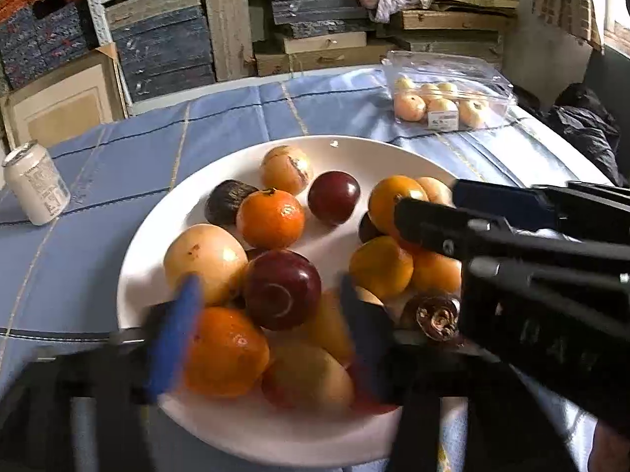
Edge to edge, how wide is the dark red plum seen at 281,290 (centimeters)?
3.8 centimeters
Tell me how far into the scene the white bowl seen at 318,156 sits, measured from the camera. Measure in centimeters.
27.2 centimeters
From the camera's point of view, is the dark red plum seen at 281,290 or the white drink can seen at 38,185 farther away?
The white drink can
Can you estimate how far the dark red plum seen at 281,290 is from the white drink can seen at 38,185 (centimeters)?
29.8 centimeters
